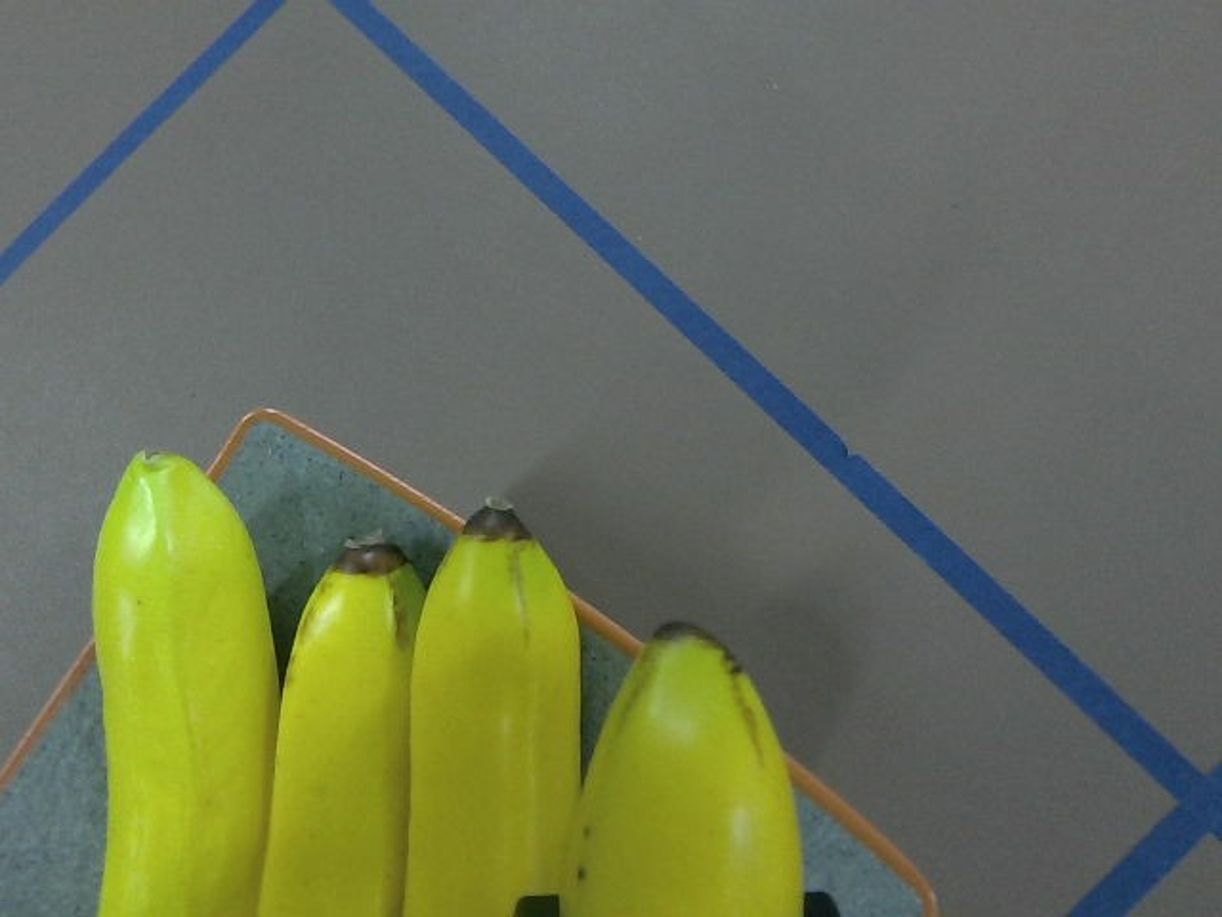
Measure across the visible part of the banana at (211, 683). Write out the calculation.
True size ≈ 4.0 cm
Edges: (102, 687), (277, 682)
Size in the image = sqrt((277 - 102)^2 + (687 - 682)^2) = 175 px
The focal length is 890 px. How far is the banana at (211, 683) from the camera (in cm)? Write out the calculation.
Depth = focal length * true size / size in the image = 890 * 4.0 / 175 = 20.3 cm
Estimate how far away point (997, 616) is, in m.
0.26
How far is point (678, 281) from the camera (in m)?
0.29
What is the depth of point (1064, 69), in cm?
27.9
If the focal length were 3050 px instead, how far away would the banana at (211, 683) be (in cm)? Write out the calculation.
Depth = focal length * true size / size in the image = 3050 * 4.0 / 175 = 69.7 cm
